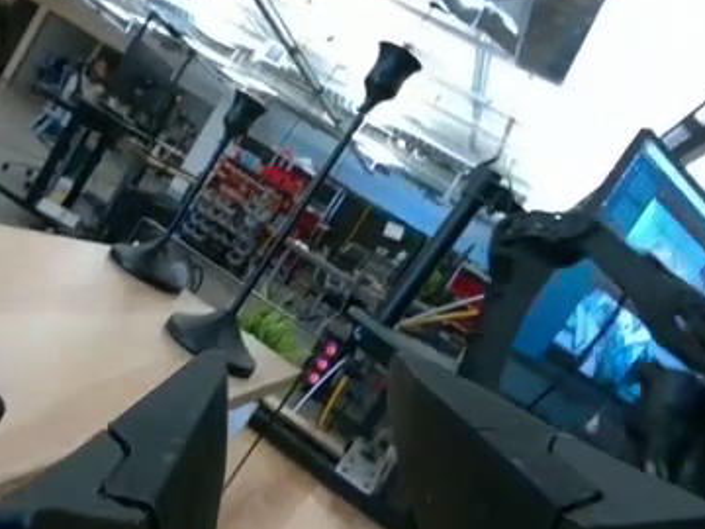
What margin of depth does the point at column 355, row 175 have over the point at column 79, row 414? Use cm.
356.9 cm.
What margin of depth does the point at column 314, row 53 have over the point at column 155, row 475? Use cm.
398.0 cm.
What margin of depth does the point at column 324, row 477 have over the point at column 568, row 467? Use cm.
64.1 cm.
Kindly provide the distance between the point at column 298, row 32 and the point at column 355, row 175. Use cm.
102.9 cm.
